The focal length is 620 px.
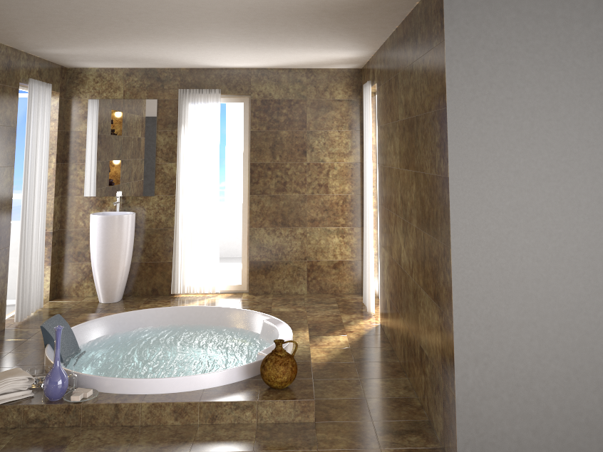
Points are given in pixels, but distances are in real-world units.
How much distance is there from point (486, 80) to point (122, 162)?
189 inches

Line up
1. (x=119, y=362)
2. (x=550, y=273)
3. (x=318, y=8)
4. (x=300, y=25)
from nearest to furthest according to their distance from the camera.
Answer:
1. (x=550, y=273)
2. (x=318, y=8)
3. (x=300, y=25)
4. (x=119, y=362)

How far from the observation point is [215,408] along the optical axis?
3939 millimetres

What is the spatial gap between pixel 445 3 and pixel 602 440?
7.56 ft

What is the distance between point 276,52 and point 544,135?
3160 millimetres

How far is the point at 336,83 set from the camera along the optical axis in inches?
270

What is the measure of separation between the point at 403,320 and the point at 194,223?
305 cm

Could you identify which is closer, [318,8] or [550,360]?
[550,360]

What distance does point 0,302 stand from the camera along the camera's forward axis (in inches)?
226

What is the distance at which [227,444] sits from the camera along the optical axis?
146 inches

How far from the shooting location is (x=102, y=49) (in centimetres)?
553

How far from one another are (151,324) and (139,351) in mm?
666

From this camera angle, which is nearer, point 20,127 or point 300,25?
point 300,25

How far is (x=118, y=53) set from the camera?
574 centimetres

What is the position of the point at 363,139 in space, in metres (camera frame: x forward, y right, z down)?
(6.45, 0.65, -0.90)

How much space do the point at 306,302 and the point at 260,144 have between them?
1748mm

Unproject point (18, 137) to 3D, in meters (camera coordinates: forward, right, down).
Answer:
(6.62, -3.02, -0.93)

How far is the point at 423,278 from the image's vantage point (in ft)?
12.9

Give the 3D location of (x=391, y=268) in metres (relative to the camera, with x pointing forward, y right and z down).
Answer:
(5.18, 0.73, 0.33)

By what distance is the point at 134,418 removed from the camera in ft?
12.9

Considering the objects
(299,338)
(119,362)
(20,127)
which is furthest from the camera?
(20,127)

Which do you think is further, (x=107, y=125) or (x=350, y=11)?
(x=107, y=125)

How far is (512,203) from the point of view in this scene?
320 centimetres
